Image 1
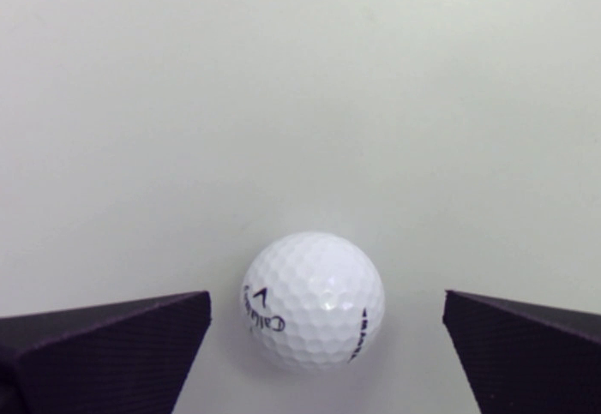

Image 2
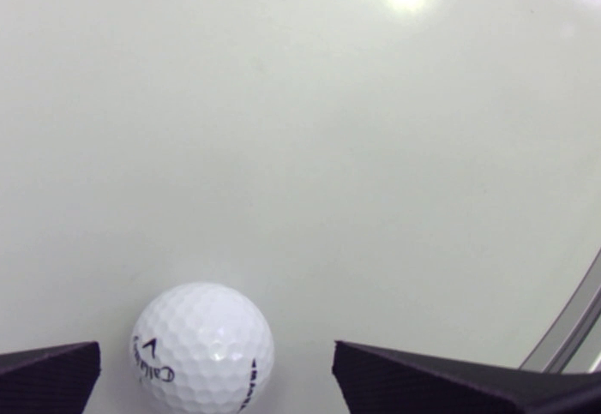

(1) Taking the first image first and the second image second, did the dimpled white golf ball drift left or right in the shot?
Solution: left
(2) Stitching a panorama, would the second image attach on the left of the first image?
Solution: no
